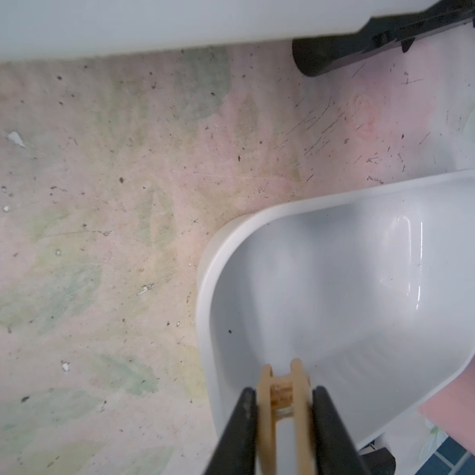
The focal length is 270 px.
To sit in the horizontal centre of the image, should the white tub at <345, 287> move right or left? left
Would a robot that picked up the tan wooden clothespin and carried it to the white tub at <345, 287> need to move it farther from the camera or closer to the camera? farther
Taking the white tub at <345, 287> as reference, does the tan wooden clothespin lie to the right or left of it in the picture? left
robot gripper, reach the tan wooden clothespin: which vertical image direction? up
